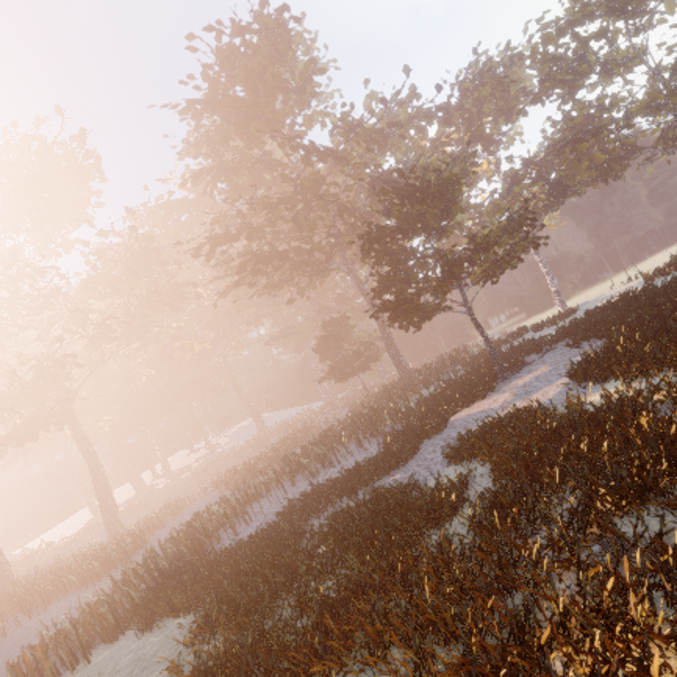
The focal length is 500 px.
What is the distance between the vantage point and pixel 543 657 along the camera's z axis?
13.1ft

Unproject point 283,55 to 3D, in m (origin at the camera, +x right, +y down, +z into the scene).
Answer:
(-3.48, -18.22, 31.70)

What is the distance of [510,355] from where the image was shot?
23.0 meters

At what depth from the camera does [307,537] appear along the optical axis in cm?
1206

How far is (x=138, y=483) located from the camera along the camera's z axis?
66.5 m

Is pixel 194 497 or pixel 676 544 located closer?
pixel 676 544

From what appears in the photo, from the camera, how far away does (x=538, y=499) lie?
7.57 metres

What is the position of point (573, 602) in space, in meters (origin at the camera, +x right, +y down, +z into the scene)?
(2.04, 2.28, 4.36)

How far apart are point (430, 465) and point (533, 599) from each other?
7.77m

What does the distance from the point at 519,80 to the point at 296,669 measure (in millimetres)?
39401

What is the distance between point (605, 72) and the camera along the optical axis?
28.2 m

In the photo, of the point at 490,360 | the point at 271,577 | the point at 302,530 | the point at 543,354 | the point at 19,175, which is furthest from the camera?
the point at 19,175

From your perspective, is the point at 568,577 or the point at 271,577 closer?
the point at 568,577

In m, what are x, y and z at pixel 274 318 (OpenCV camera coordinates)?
(-7.71, -2.55, 61.07)

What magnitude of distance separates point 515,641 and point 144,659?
898 centimetres

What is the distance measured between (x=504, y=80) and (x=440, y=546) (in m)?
37.3

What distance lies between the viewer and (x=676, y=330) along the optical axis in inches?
440

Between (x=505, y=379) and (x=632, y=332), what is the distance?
5.53 metres

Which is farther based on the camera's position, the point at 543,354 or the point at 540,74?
the point at 540,74

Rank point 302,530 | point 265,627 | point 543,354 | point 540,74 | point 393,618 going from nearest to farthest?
point 393,618 < point 265,627 < point 302,530 < point 543,354 < point 540,74

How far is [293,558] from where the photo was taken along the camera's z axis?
1066 cm

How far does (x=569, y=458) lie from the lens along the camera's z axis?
7923mm

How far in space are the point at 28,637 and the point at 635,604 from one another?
2654cm
